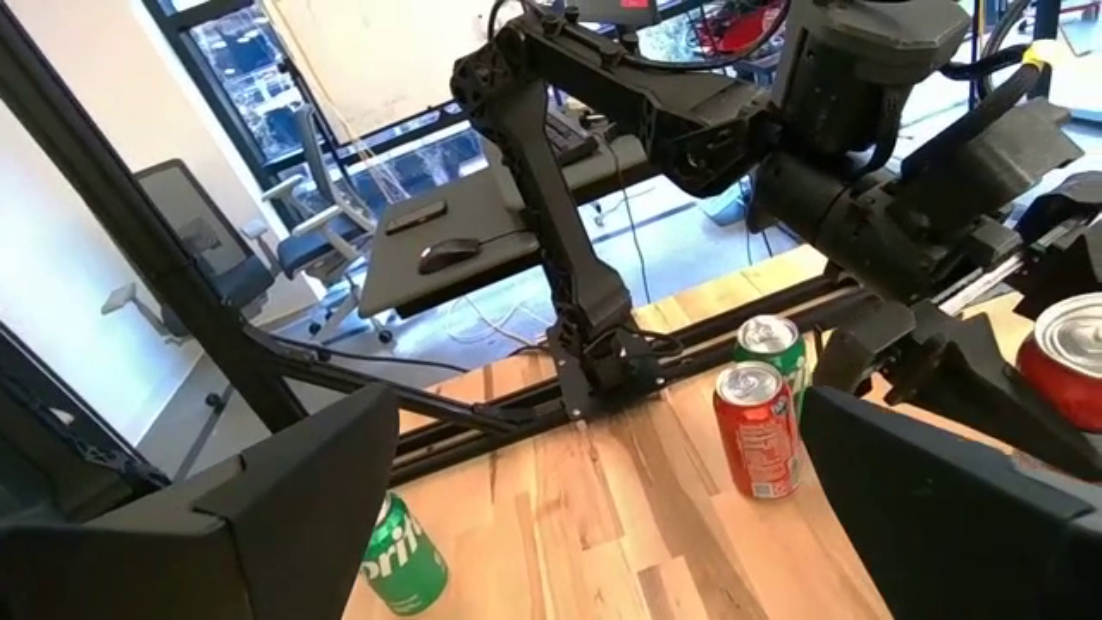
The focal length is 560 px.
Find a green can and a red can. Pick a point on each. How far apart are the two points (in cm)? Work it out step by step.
Green can: at (403, 567), depth: about 49.4 cm
Red can: at (751, 398), depth: about 46.0 cm
Offset across the image: about 33.5 cm
Depth offset = 49.4 - 46.0 = 3.4 cm
Total distance = sqrt(offset across the image^2 + depth offset^2) = sqrt(33.5^2 + 3.4^2) = 33.7 cm
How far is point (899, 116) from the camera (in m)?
0.276
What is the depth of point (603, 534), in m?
0.542
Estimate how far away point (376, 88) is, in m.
2.885
